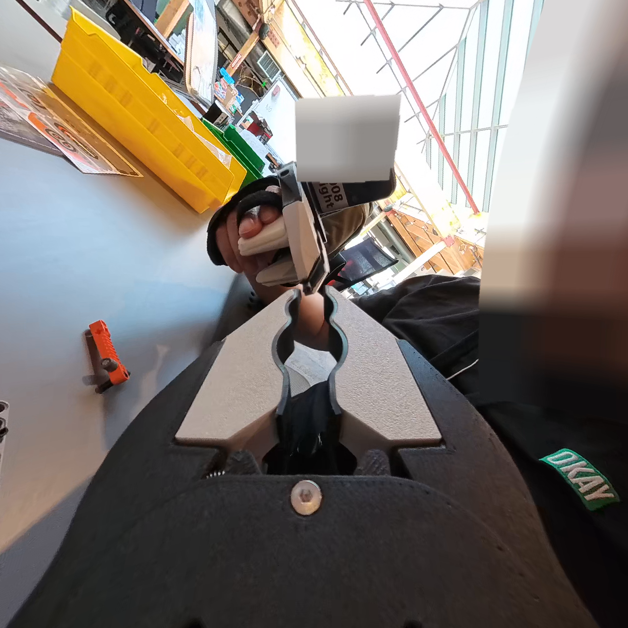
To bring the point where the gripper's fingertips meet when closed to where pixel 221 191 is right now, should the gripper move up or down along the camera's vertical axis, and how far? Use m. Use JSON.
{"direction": "up", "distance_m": 0.214}

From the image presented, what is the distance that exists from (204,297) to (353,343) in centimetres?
29.5

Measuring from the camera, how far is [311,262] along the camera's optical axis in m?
0.16

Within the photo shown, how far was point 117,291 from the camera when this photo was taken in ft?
0.78

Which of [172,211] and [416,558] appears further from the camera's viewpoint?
[172,211]

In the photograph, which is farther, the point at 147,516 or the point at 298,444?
the point at 298,444

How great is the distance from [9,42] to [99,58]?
12.3cm

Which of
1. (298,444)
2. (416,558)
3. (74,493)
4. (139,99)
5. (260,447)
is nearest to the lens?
(416,558)

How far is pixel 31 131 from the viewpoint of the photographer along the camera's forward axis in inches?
11.23

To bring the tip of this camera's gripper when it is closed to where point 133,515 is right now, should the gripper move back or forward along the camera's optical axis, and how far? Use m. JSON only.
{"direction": "back", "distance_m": 0.102}

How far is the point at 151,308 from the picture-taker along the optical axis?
257 millimetres

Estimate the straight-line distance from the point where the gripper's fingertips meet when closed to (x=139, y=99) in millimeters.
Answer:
497

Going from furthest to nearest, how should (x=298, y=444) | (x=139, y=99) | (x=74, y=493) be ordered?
(x=139, y=99), (x=298, y=444), (x=74, y=493)

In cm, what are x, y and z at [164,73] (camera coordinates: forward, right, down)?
(359.3, -204.5, -327.6)

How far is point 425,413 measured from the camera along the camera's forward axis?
70mm

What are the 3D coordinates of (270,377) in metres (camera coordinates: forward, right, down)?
(0.081, -0.013, 0.019)

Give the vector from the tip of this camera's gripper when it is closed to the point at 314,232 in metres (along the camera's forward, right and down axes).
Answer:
(0.031, 0.001, -0.042)

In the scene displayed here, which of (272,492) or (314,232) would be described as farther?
(314,232)

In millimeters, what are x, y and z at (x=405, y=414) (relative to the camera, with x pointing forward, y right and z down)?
(70, 24, 27)

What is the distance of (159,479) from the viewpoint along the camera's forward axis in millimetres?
57

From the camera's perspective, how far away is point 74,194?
278mm

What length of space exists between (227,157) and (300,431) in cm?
57.9

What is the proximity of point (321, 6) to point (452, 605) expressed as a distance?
730.8cm

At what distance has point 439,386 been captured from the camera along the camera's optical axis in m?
0.08

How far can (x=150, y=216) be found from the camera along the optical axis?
0.37 m

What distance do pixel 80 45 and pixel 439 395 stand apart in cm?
62.7

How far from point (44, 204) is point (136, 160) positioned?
0.928ft
